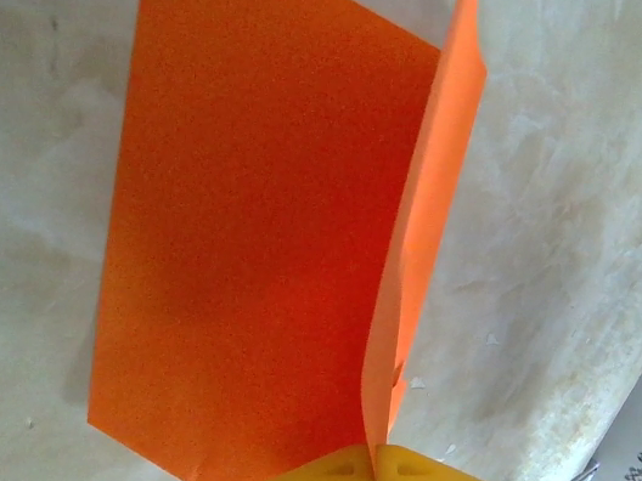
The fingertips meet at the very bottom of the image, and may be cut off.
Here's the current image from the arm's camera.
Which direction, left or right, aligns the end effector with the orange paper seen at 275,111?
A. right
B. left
B

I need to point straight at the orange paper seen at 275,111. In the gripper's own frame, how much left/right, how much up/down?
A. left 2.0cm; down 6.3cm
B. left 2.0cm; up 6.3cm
B

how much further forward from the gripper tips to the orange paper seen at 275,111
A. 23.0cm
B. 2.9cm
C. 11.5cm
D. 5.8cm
B

